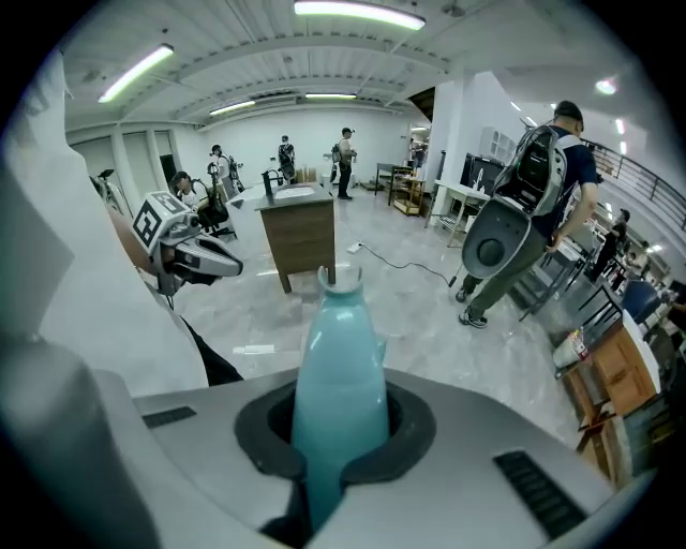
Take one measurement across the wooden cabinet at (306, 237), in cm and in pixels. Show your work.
Actual span ~ 47.8 cm
Edges: (266, 240), (335, 236)
Span in the image = sqrt((335 - 266)**2 + (240 - 236)**2) = 69 px
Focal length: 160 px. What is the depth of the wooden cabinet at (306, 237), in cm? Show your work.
Distance = focal length * actual span / span in the image = 160 * 47.8 / 69 = 110.8 cm
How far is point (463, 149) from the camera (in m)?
1.70
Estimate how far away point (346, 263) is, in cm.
171.0
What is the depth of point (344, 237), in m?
2.15
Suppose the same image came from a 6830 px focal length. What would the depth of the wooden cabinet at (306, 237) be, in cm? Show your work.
Distance = focal length * actual span / span in the image = 6830 * 47.8 / 69 = 4731.5 cm
